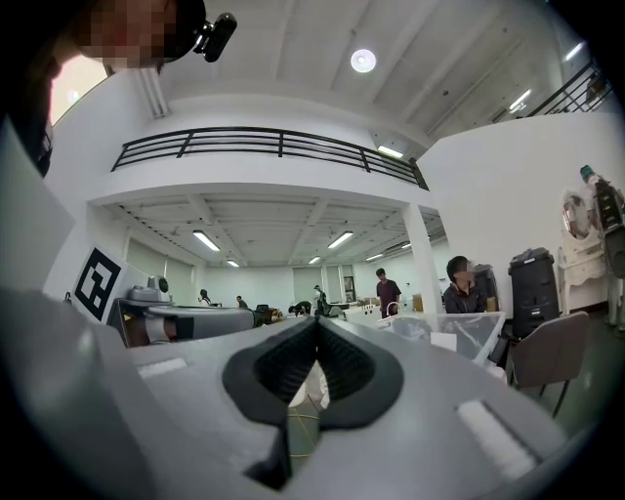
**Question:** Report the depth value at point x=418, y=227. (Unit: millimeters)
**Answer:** Depth: 2129 millimeters.

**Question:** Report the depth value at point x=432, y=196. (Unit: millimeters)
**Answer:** Depth: 2620 millimeters.

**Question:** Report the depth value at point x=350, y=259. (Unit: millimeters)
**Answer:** Depth: 6032 millimeters.

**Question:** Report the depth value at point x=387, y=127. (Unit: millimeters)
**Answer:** Depth: 3234 millimeters.

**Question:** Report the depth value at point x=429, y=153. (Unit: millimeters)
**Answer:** Depth: 2523 millimeters.

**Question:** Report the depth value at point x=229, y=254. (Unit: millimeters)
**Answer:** Depth: 4949 millimeters.

